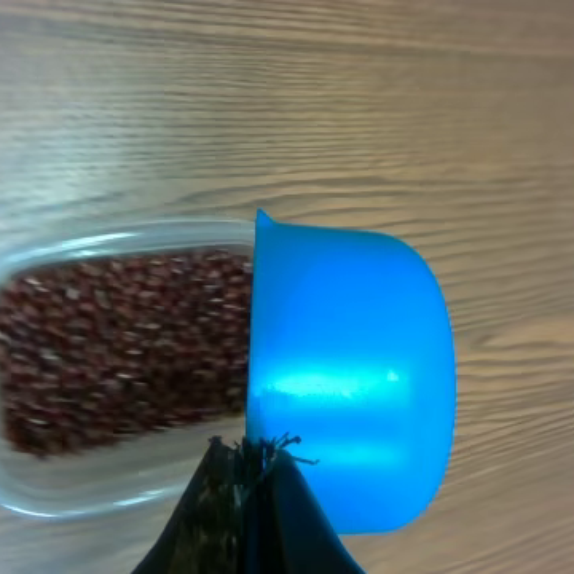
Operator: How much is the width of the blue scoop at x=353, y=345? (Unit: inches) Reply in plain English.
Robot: Side to side, the width of the blue scoop at x=353, y=345 is about 1.8 inches.
